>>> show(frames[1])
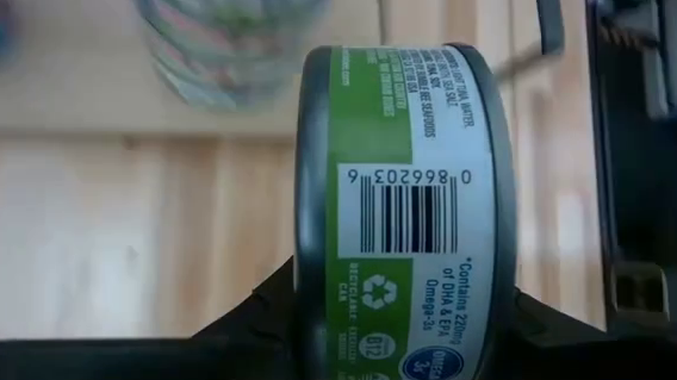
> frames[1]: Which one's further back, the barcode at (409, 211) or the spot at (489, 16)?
The spot at (489, 16)
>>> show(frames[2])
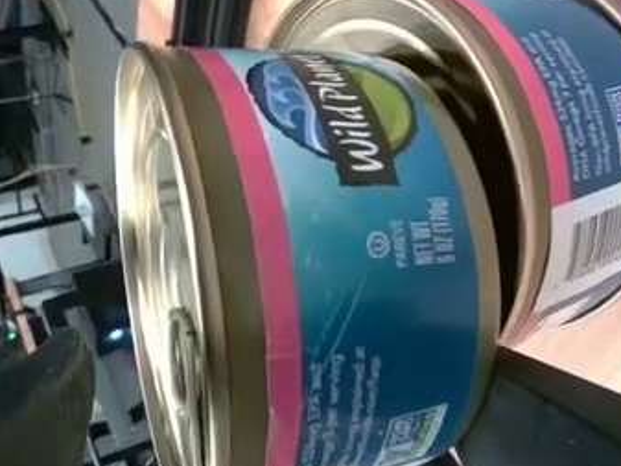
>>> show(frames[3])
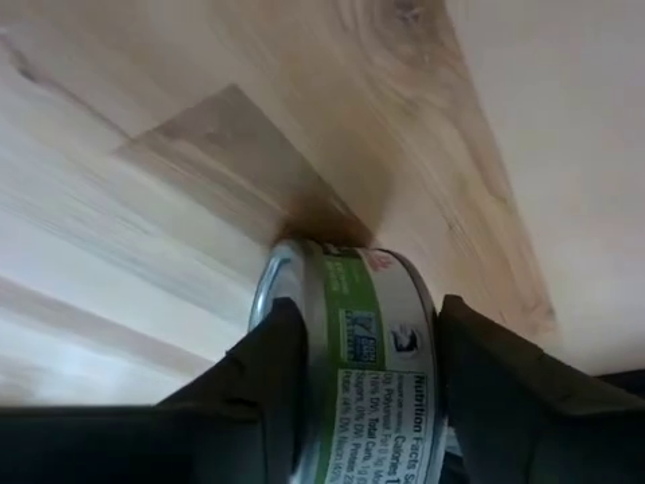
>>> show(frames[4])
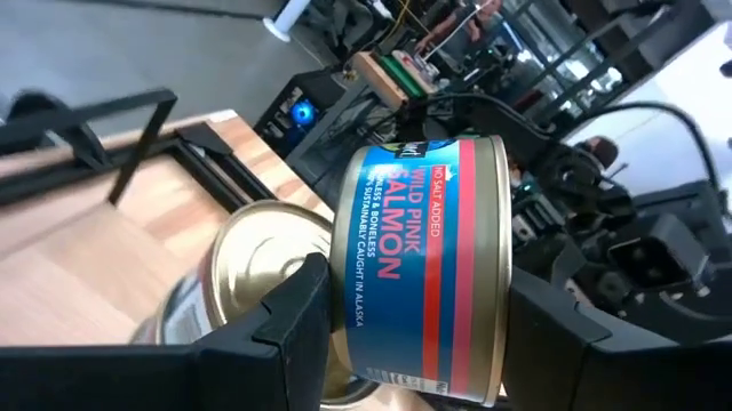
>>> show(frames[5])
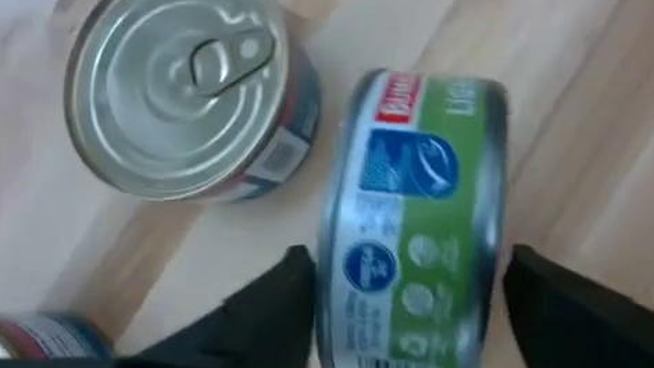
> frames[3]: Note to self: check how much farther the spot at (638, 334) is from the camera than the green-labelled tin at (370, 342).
13.2 centimetres
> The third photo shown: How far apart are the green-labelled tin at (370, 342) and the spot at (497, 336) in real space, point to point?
2.5 centimetres
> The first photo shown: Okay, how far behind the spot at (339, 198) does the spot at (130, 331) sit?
17.5 centimetres
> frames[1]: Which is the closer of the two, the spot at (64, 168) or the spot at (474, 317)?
The spot at (474, 317)
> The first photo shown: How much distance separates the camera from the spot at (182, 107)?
21.9 centimetres
